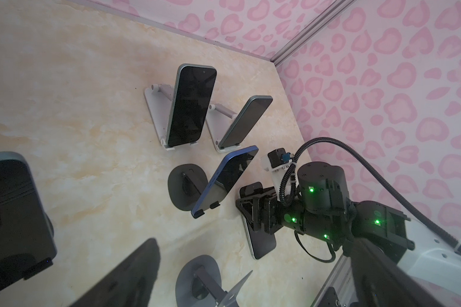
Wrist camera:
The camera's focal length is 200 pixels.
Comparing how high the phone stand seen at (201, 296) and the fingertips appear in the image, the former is lower.
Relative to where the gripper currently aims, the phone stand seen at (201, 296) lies 3.5in left and 11.1in down.
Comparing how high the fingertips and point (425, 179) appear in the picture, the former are lower.
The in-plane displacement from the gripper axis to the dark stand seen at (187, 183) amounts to 5.1in left and 6.4in down.
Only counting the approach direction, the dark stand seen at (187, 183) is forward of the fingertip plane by 9.5in.
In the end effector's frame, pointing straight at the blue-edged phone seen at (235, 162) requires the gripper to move down.
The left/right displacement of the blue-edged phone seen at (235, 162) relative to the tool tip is 1.1in left.
